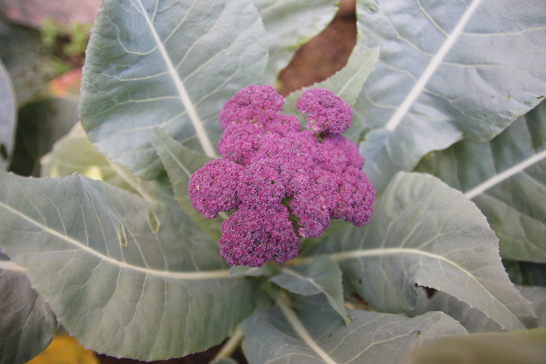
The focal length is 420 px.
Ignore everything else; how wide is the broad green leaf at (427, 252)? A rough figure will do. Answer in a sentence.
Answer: A gripper closing on the broad green leaf at (427, 252) needs an opening of about 87 mm.
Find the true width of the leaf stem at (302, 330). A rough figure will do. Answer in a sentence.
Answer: To fit around the leaf stem at (302, 330), the fingers should spread 7 mm.
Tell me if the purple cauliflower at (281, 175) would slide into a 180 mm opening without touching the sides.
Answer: yes
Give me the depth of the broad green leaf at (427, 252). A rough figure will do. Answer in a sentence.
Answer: The broad green leaf at (427, 252) lies at roughly 276 mm from the camera.
